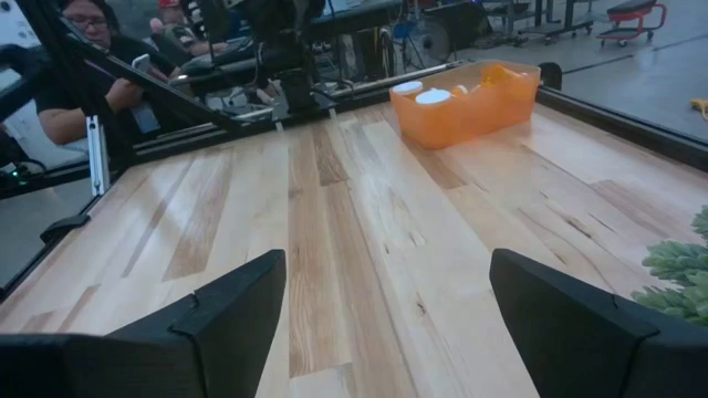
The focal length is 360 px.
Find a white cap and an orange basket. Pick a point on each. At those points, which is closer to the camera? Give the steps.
White cap: at (409, 87), depth: about 53.1 cm
Orange basket: at (490, 86), depth: about 47.0 cm
Depths: 47.0 < 53.1
Closer: orange basket
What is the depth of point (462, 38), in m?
4.857
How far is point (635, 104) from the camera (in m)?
2.552
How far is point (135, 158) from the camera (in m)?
0.700
